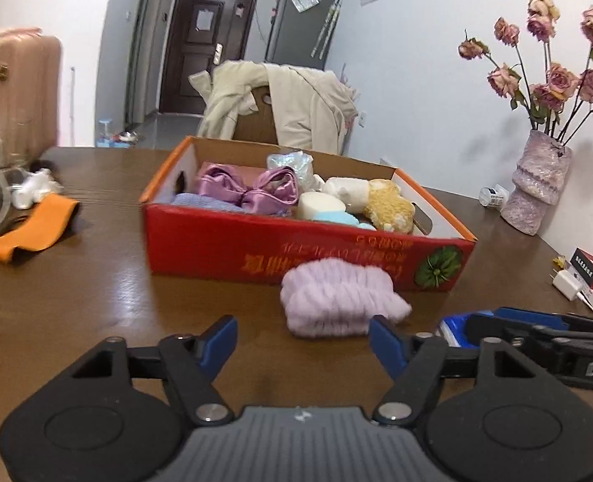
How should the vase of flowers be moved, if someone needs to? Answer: Gently, keeping it upright
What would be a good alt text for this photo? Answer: A black robot gripper faces a folded cloth and an open box of soft items on a brown table.
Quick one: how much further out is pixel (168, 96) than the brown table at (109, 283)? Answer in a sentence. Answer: From the camera, pixel (168, 96) is more distant than the brown table at (109, 283) by 371.6 centimetres.
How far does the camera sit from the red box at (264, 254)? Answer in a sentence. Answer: In this image, the depth of the red box at (264, 254) is roughly 26.0 centimetres.
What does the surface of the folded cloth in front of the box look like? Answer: It has a puffy, ribbed texture with rows of soft ridges.
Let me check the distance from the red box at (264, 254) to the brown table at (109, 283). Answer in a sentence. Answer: The real-world distance between the red box at (264, 254) and the brown table at (109, 283) is approximately 14.1 centimetres.
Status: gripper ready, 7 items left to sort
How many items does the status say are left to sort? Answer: 7 items
